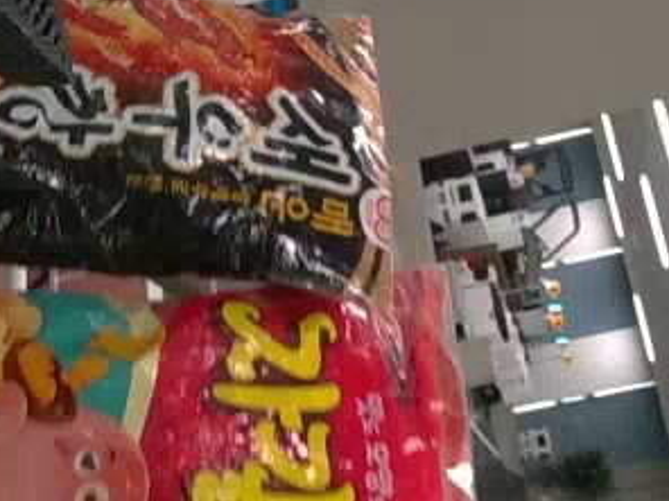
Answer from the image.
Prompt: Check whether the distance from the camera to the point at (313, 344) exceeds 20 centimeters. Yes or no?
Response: Yes.

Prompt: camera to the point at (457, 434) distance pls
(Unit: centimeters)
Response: 35.0 centimeters.

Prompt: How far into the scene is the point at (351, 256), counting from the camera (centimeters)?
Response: 34.3 centimeters.

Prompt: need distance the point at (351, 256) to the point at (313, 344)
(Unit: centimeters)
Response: 3.9 centimeters.

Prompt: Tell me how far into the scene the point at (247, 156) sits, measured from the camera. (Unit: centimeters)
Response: 34.5 centimeters.

